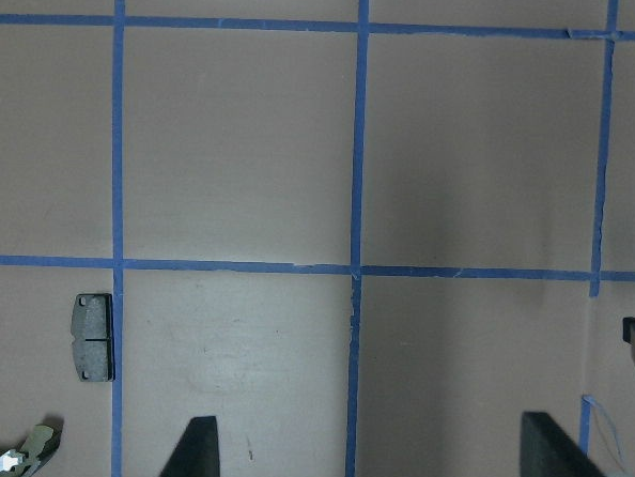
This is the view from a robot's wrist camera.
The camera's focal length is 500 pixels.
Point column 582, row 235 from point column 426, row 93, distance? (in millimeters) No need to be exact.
212 millimetres

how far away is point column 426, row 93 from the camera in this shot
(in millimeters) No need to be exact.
491 millimetres

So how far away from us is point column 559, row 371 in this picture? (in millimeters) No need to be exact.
499 millimetres

